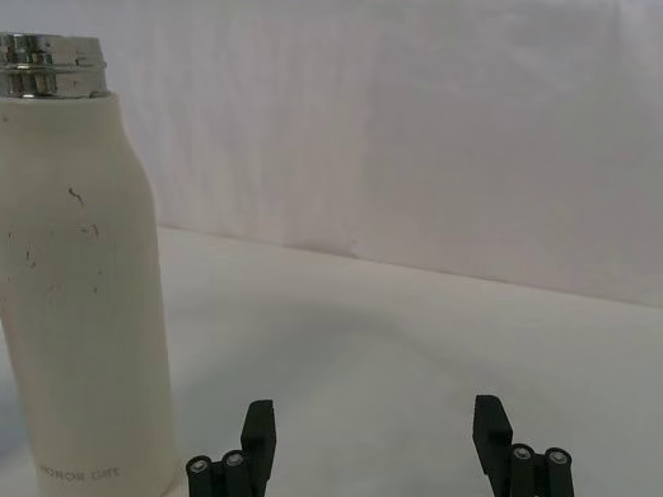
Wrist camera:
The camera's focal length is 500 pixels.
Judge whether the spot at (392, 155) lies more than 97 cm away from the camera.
nope
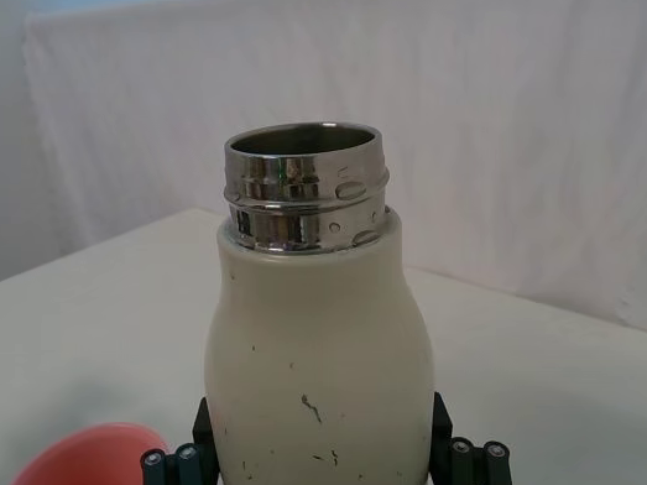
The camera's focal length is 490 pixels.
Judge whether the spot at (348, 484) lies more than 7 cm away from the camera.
yep
